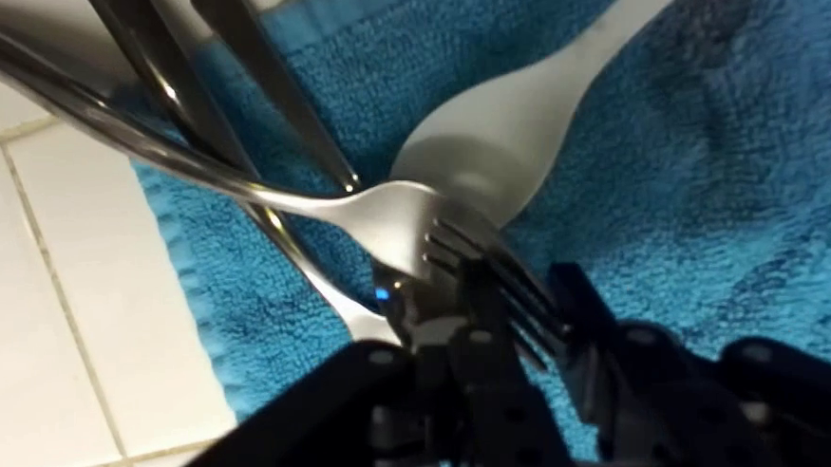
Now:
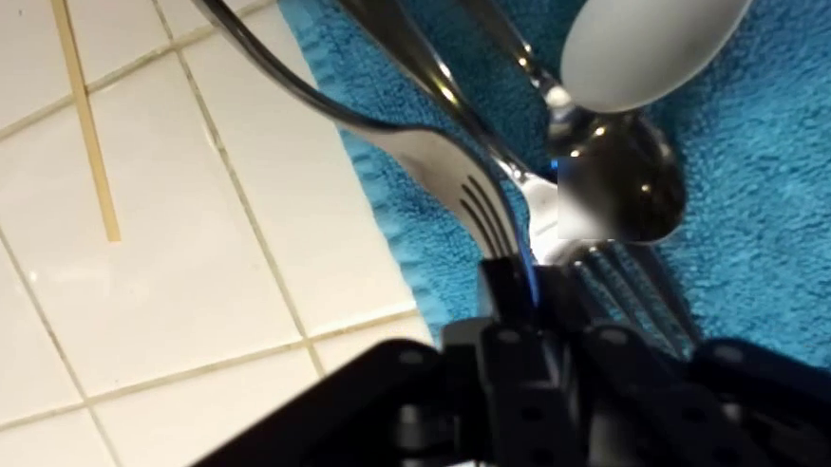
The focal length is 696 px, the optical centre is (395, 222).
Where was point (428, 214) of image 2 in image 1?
[251, 337]
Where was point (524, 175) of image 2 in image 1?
[347, 303]
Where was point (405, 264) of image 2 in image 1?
[228, 387]
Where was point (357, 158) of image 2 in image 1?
[183, 271]
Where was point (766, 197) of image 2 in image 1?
hidden
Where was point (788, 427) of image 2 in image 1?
on the gripper
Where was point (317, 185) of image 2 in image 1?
[141, 296]
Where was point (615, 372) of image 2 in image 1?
on the gripper
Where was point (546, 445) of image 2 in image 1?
on the gripper
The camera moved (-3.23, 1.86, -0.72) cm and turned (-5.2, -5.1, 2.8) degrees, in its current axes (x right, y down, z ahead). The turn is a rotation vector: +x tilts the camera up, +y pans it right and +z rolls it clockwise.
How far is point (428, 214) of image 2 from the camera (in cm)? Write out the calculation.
Same point in image 1: (251, 337)
Lens distortion: small
With the camera's turn undone = (251, 337) rotated by (5.2, 5.1, -2.8) degrees = (320, 277)
Parallax in x = 320 - 428 = -108 px
Pixels from centre = 320 - 395 = -75 px
Depth = (focal length * move right - pixels from centre * move ahead) / parallax = (696 * (-3.23) - (-75) * (-0.72)) / (-108) = (-2248.08 - 54) / (-108) = -2302.08 / (-108) = 21.3 cm
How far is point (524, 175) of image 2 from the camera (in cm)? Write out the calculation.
Same point in image 1: (347, 303)
Lens distortion: small
With the camera's turn undone = (347, 303) rotated by (5.2, 5.1, -2.8) degrees = (412, 240)
Parallax in x = 412 - 524 = -112 px
Pixels from centre = 412 - 395 = 17 px
Depth = (focal length * move right - pixels from centre * move ahead) / parallax = (696 * (-3.23) - 17 * (-0.72)) / (-112) = (-2248.08 - (-12.24)) / (-112) = -2235.84 / (-112) = 20.0 cm
